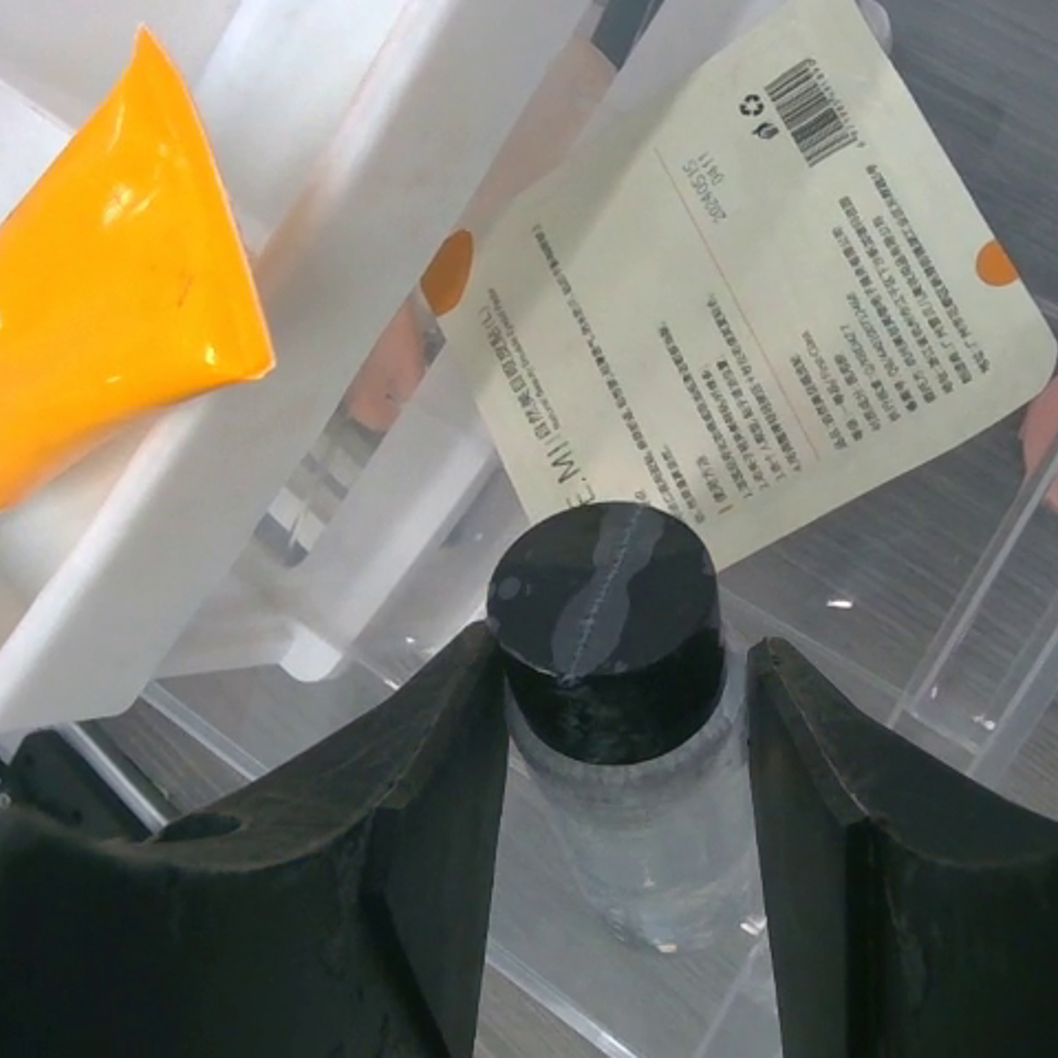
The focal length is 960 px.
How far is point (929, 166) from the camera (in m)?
0.189
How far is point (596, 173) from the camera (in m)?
0.211
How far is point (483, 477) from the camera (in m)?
0.232
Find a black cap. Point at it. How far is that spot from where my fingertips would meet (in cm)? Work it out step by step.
Where the fingertips would meet: pixel (628, 656), depth ≈ 14.9 cm
Black cap: pixel (602, 585), depth ≈ 12.3 cm
Ahead = object depth - fingertip depth = 12.3 - 14.9 = -2.6 cm
Right of the fingertips ≈ -0.3 cm
Down from the fingertips ≈ -1.2 cm
Distance = sqrt(ahead^2 + right^2 + down^2) = sqrt((-2.6)^2 + (-0.3)^2 + (-1.2)^2) = 2.9 cm
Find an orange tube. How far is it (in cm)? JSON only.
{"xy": [98, 318], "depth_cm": 13.4}
